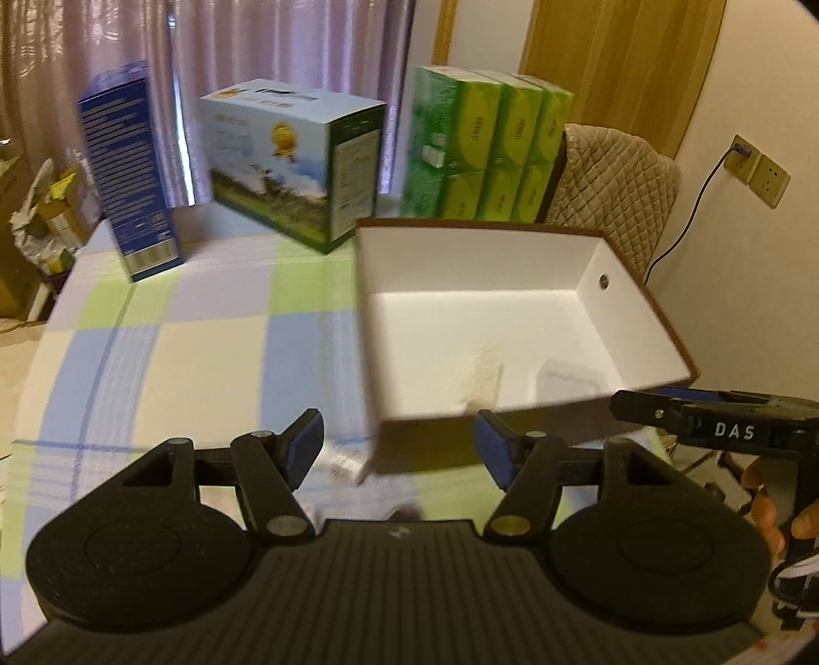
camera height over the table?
13.8in
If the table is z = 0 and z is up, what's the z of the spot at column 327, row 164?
5.7in
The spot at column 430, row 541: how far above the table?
11.2in
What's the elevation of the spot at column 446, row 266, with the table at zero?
1.9in
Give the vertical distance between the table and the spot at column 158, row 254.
1.3in
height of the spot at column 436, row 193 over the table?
4.0in
